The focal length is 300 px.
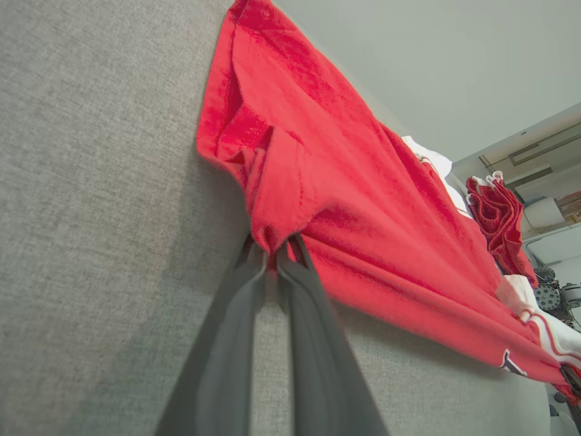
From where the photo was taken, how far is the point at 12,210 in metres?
0.082

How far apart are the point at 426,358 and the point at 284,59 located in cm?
24.6

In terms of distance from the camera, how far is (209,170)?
0.138 m

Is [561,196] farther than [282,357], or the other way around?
[561,196]

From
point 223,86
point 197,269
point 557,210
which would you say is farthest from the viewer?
point 557,210

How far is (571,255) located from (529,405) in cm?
330.6

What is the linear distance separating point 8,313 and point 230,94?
140 millimetres

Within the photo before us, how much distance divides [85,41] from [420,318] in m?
0.229

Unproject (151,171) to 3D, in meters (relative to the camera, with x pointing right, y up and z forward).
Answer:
(-0.058, 0.020, 0.117)

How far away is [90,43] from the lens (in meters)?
0.116

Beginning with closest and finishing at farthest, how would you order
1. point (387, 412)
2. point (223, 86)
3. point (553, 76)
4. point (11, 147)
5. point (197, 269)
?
point (11, 147)
point (197, 269)
point (223, 86)
point (387, 412)
point (553, 76)

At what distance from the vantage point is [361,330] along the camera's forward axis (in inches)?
7.26

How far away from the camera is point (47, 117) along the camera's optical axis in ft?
0.313

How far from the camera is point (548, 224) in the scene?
3.697 meters

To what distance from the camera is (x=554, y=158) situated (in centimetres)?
325.6

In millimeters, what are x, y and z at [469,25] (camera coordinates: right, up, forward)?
(364, 391, 608)

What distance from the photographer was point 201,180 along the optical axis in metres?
0.133

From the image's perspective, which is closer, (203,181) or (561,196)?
(203,181)

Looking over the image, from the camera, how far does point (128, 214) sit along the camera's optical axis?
0.107m

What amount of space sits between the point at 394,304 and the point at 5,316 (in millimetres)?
176

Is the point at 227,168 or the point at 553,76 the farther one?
the point at 553,76

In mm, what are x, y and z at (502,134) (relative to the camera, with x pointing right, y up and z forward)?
(571, 226, 835)

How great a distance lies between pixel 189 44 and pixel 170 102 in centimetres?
4.9
